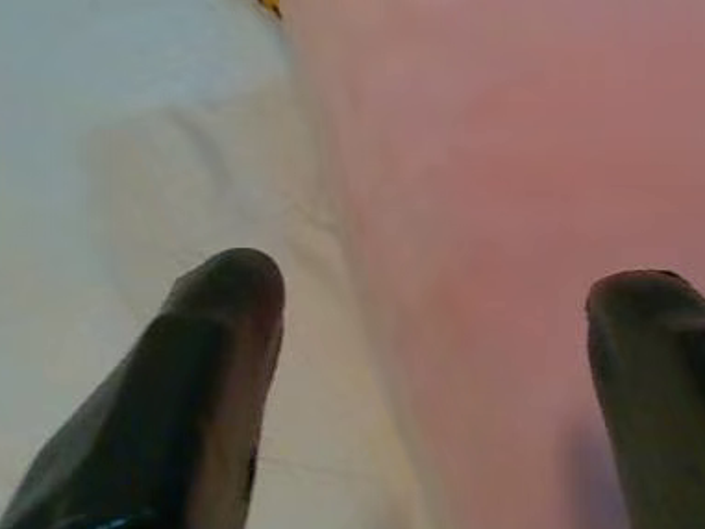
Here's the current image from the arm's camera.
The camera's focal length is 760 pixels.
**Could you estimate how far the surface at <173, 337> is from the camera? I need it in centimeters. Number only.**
7.7

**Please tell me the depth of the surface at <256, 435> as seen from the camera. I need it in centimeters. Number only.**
9.8

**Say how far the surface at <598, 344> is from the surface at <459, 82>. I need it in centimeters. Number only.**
12.4

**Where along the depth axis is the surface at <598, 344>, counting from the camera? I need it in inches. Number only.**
3.9

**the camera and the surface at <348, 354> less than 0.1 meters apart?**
No.

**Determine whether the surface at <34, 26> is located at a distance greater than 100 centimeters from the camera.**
No.

